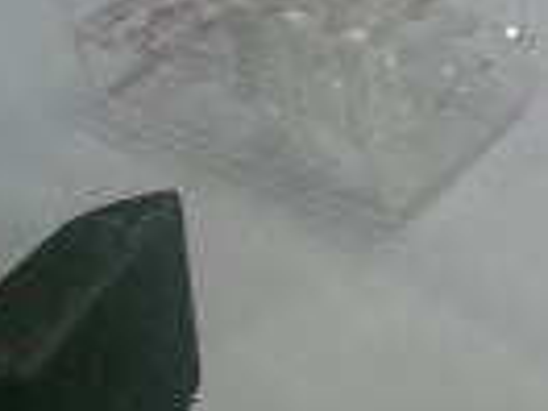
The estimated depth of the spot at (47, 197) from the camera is 0.34 meters.
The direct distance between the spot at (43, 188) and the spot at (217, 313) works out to 0.10 meters.
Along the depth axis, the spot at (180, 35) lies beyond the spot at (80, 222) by 0.23 meters.
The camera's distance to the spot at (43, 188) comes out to 0.34 meters.
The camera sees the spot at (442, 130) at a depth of 0.31 meters.
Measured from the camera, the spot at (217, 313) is 0.28 meters away.
